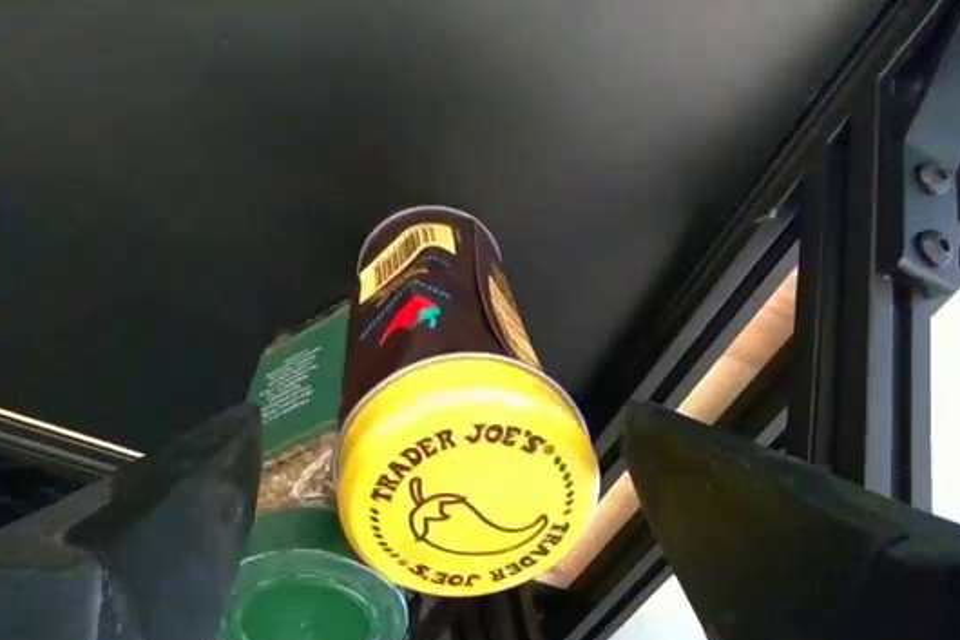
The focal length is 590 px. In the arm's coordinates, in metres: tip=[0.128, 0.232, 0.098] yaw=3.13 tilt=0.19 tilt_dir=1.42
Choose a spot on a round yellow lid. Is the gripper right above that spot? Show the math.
Round yellow lid: pixel (451, 445)
Spot straight below the gripper: (452, 429)
Error right in the picture ≈ -0.001 m
Error up in the picture ≈ 0.004 m
Picture right, in the arm's axes = (cos(yaw), sin(yaw)) = (cos(3.13), sin(3.13)) = (-1.000, 0.012)
Picture up, in the arm's axes = (-sin(yaw), cos(yaw)) = (-0.012, -1.000)
Move = error right × picture right + error up × picture up = -0.001 × (-1.000, 0.012) + 0.004 × (-0.012, -1.000) = (0.001, -0.004) m
New position = tip + move = (0.128, 0.232) + (0.001, -0.004) = (0.129, 0.228) m
Distance to move = √(0.001² + (-0.004)²) = 0.004 m
Lined up (within 0.02 m)? 0.004 < 0.02, so yes
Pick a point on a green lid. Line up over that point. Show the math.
Green lid: pixel (317, 608)
Spot straight below the gripper: (452, 429)
Error right in the picture ≈ -0.027 m
Error up in the picture ≈ -0.045 m
Picture right, in the arm's axes = (cos(yaw), sin(yaw)) = (cos(3.13), sin(3.13)) = (-1.000, 0.012)
Picture up, in the arm's axes = (-sin(yaw), cos(yaw)) = (-0.012, -1.000)
Move = error right × picture right + error up × picture up = -0.027 × (-1.000, 0.012) + (-0.045) × (-0.012, -1.000) = (0.028, 0.045) m
New position = tip + move = (0.128, 0.232) + (0.028, 0.045) = (0.156, 0.277) m
Distance to move = √(0.028² + 0.045²) = 0.053 m
Lined up before moving (within 0.02 m)? 0.053 ≥ 0.02, so no
